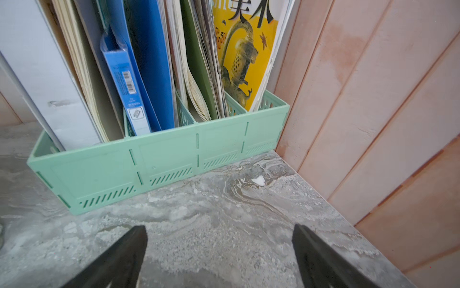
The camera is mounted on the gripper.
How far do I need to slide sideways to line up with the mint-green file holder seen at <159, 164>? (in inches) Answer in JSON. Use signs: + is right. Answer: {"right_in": -3.3}
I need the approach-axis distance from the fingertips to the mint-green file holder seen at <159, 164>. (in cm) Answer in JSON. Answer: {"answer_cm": 11.7}
